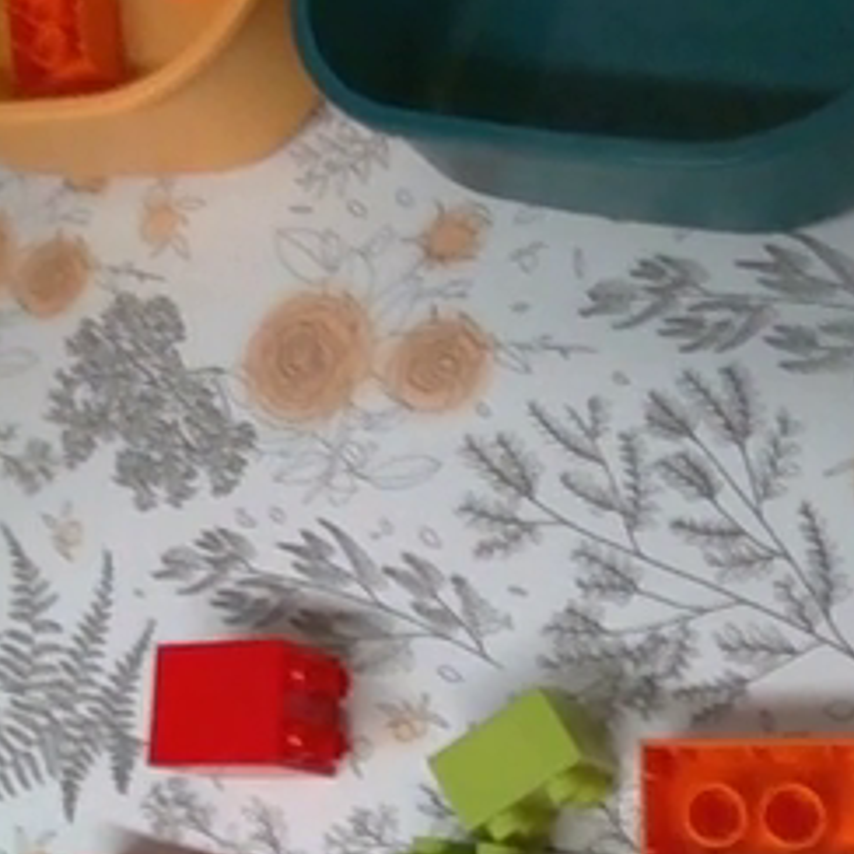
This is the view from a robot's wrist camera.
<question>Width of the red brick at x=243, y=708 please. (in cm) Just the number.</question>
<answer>3.2</answer>
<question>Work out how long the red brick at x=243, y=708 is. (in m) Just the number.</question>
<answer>0.049</answer>
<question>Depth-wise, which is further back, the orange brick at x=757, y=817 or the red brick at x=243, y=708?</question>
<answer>red brick</answer>
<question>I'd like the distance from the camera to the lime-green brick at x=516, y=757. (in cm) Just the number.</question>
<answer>30.2</answer>
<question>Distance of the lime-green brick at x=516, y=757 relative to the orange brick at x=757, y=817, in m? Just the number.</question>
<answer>0.052</answer>
